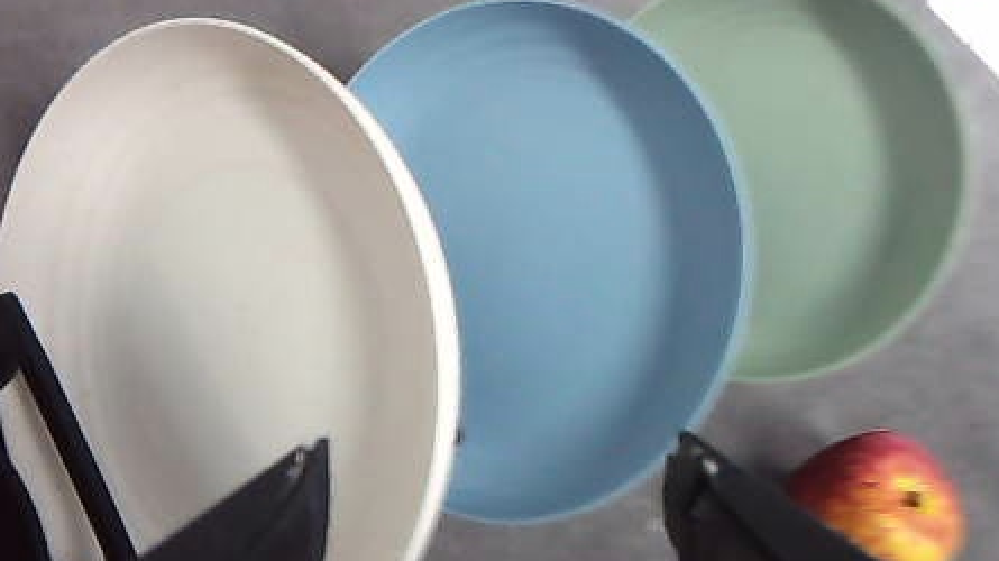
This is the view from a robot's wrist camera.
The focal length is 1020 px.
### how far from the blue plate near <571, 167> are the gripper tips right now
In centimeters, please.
27.4 cm

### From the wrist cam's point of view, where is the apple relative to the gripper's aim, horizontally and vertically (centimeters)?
right: 17.1 cm, down: 18.6 cm

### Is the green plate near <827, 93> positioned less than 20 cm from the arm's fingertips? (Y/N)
N

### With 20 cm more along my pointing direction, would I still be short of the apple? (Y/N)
Y

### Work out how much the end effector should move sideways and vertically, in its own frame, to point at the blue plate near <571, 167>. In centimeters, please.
right: 2.7 cm, down: 3.2 cm

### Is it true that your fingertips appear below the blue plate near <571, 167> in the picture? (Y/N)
Y

